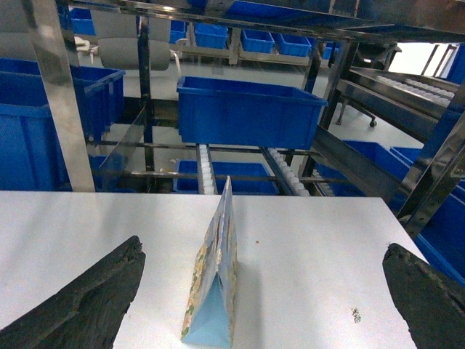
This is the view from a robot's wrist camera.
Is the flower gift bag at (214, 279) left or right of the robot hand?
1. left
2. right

1

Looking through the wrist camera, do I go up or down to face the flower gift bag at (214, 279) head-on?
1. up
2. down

2

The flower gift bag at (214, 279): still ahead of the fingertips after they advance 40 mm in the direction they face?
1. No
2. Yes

2

